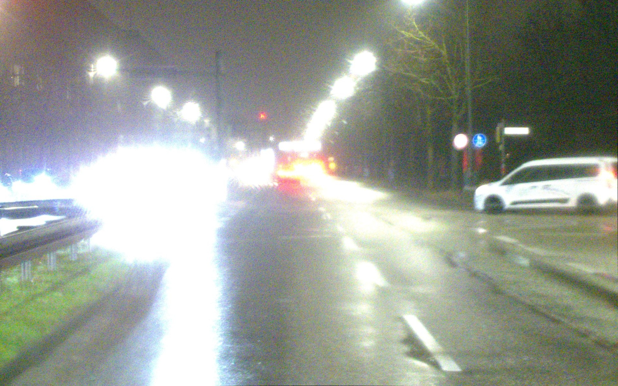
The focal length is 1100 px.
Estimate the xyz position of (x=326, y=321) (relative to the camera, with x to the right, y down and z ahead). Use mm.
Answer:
(200, 1343, 11244)

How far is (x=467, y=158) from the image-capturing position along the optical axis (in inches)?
2082

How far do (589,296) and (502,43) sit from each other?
46.3 m

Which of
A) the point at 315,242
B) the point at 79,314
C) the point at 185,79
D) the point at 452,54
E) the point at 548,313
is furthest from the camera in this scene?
the point at 452,54

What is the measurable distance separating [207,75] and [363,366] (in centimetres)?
3411

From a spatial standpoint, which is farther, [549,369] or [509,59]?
[509,59]

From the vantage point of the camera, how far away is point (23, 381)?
7895 mm

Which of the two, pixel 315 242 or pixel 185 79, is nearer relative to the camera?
pixel 315 242

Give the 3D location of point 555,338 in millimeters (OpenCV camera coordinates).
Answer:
(2282, 1363, 10147)

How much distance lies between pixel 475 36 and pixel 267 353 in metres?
48.6

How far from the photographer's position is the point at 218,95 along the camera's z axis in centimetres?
4213

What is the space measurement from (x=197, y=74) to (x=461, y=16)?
16592 millimetres

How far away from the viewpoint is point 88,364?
8.85 metres

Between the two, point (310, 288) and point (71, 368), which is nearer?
point (71, 368)

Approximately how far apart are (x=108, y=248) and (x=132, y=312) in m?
5.43

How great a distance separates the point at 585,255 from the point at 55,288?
10438mm

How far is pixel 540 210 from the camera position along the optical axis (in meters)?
34.8

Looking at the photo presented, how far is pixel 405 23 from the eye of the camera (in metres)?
57.9

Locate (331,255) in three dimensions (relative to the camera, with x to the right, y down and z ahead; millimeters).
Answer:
(427, 1156, 19421)

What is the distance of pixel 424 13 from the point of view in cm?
6773

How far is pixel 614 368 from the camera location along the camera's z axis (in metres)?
8.61

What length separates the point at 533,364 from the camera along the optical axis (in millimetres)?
8873

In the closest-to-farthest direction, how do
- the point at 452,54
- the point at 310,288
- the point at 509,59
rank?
the point at 310,288 < the point at 509,59 < the point at 452,54
